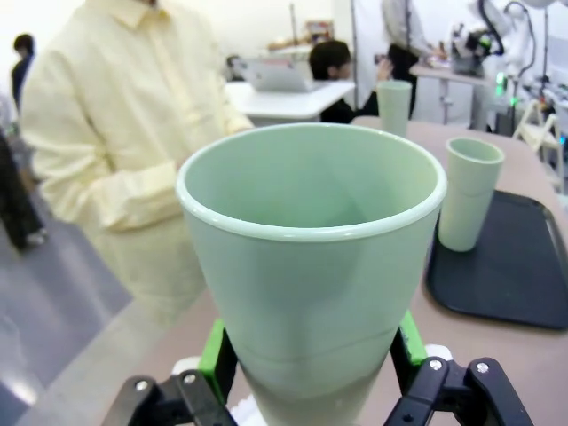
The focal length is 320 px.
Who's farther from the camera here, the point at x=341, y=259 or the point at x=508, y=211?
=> point at x=508, y=211
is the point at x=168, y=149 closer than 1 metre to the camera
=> Yes.
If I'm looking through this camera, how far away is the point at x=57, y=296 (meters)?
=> 1.64
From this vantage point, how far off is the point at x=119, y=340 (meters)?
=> 1.39
